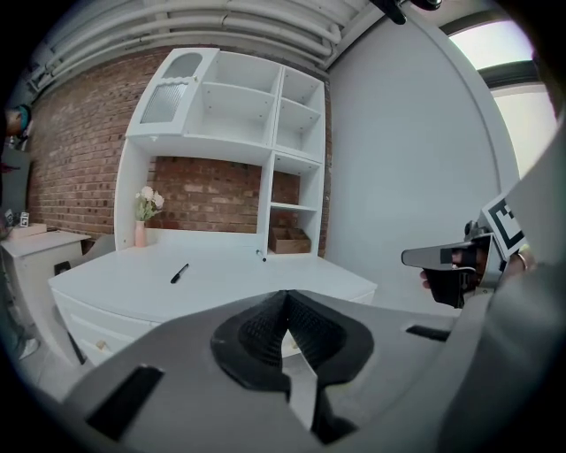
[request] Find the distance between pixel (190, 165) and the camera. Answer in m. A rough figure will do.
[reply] 0.69
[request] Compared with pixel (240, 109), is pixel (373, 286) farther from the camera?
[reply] no
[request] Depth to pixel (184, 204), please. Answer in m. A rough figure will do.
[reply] 0.70
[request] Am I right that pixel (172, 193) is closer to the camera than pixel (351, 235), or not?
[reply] yes
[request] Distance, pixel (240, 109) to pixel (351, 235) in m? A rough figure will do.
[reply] 1.08
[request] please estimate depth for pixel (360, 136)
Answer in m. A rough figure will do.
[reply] 0.78
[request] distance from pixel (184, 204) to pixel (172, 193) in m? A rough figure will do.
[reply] 0.11
